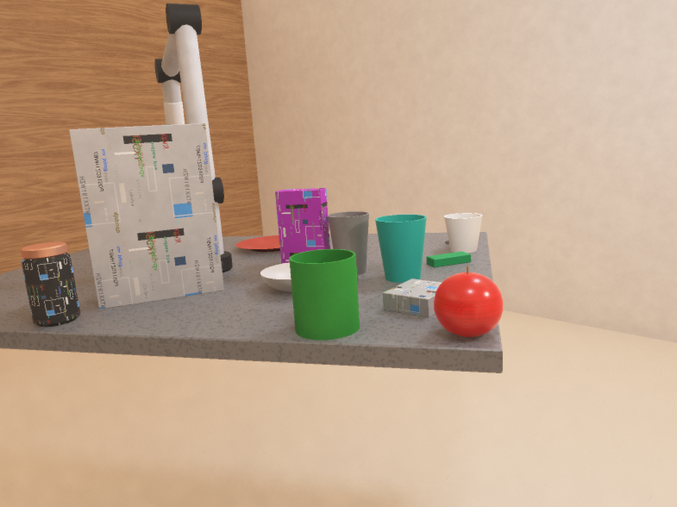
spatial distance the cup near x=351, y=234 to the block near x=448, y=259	20.0 cm
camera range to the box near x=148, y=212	85.2 cm
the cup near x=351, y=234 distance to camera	94.0 cm
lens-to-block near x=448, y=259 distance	99.1 cm
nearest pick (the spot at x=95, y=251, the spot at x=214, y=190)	the spot at x=95, y=251
